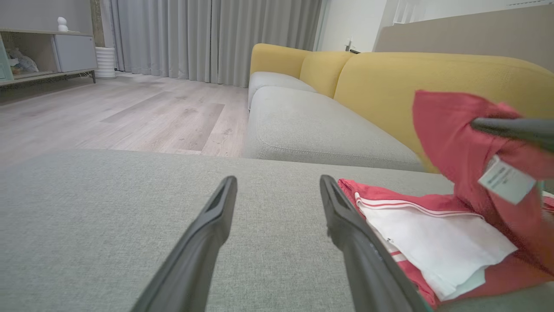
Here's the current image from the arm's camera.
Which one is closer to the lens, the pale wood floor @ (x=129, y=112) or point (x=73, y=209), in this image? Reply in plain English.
Looking at the pale wood floor @ (x=129, y=112) and point (x=73, y=209), the camera sits closer to point (x=73, y=209).
